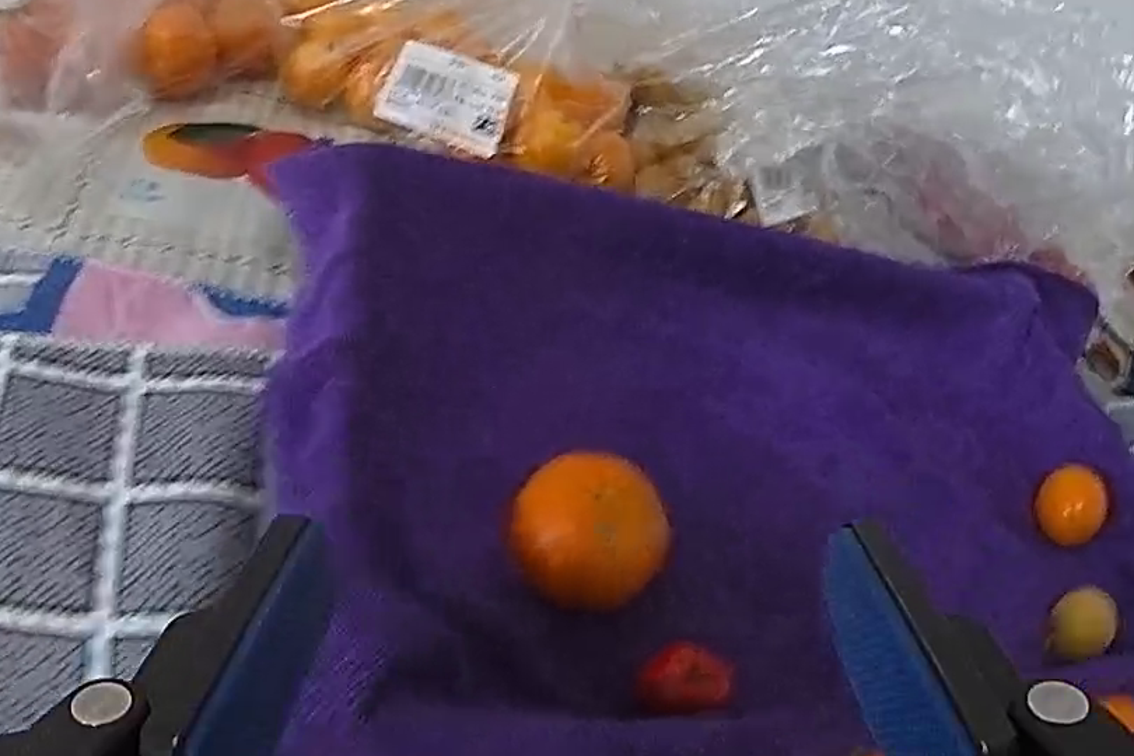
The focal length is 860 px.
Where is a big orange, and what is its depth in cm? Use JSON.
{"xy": [590, 532], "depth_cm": 20.9}
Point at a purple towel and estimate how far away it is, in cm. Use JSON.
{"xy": [480, 324], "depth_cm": 28.4}
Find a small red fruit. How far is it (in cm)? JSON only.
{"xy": [682, 678], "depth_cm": 19.8}
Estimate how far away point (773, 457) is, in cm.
29.5
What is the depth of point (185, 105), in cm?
32.9
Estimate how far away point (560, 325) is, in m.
0.304
